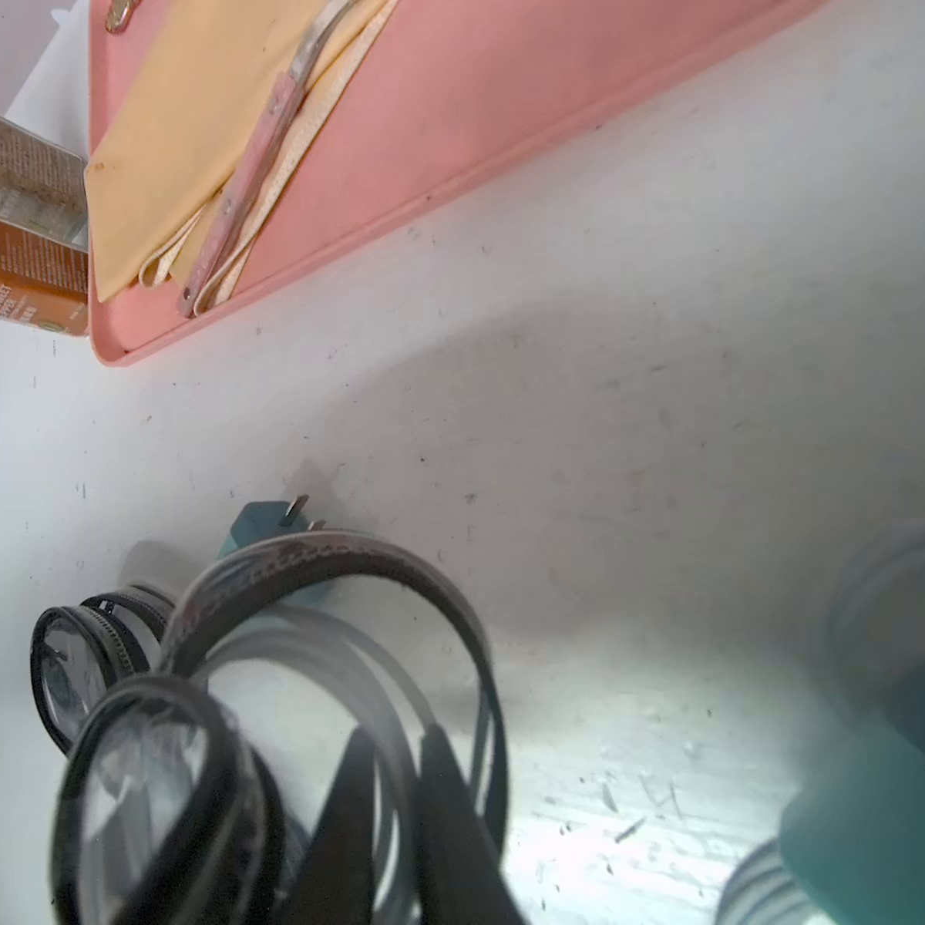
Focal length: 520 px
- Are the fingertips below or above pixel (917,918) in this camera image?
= Above.
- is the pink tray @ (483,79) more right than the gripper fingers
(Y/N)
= Y.
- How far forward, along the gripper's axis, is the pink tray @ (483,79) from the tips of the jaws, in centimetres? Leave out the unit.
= 15.0
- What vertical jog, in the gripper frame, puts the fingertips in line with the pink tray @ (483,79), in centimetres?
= up by 11.7
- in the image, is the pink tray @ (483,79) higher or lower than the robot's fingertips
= Higher.
